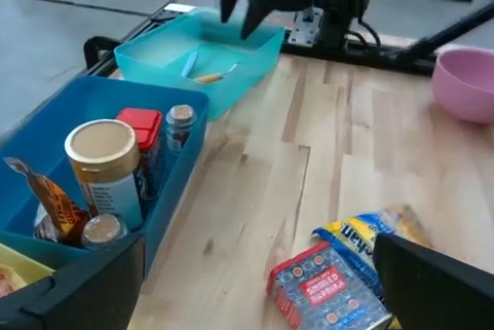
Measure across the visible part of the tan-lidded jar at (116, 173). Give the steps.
Actual size ≈ 5.2 cm
Edges: (78, 181), (140, 169)
Size in the image = sqrt((140 - 78)^2 + (181 - 169)^2) = 63 px
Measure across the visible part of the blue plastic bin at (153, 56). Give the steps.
Actual size ≈ 23.0 cm
Edges: (126, 43), (263, 76)
Size in the image = sqrt((263 - 126)^2 + (76 - 43)^2) = 141 px
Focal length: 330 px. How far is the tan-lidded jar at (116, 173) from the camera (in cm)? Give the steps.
Distance = focal length * actual size / size in the image = 330 * 5.2 / 63 = 27.2 cm
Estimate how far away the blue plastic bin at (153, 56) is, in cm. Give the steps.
Distance = focal length * actual size / size in the image = 330 * 23.0 / 141 = 53.8 cm
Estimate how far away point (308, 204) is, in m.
0.394
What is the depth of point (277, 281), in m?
0.278
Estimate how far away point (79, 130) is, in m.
0.291
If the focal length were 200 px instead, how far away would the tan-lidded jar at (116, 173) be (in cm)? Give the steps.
Distance = focal length * actual size / size in the image = 200 * 5.2 / 63 = 16.5 cm
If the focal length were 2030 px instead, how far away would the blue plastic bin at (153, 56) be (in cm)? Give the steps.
Distance = focal length * actual size / size in the image = 2030 * 23.0 / 141 = 331.1 cm
